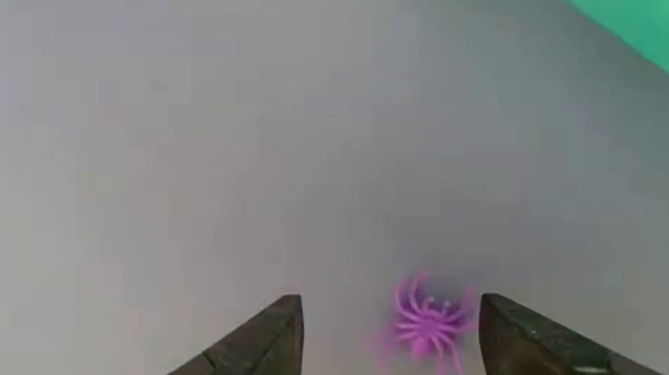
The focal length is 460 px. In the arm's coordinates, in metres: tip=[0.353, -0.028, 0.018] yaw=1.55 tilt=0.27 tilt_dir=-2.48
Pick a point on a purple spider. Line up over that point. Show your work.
Purple spider: pixel (429, 325)
Going straight down, the gripper lands at: (399, 295)
Error right in the image ≈ 0.008 m
Error up in the image ≈ -0.009 m
Image right, in the arm's axes = (cos(yaw), sin(yaw)) = (cos(1.55), sin(1.55)) = (0.021, 1.000)
Image up, in the arm's axes = (-sin(yaw), cos(yaw)) = (-1.000, 0.021)
Move = error right × image right + error up × image up = 0.008 × (0.021, 1.000) + (-0.009) × (-1.000, 0.021) = (0.009, 0.008) m
Target = tip + move = (0.353, -0.028) + (0.009, 0.008) = (0.362, -0.020) m
Distance to move = √(0.009² + 0.008²) = 0.012 m
Lined up before the move (within 0.02 m)? 0.012 < 0.02, so yes
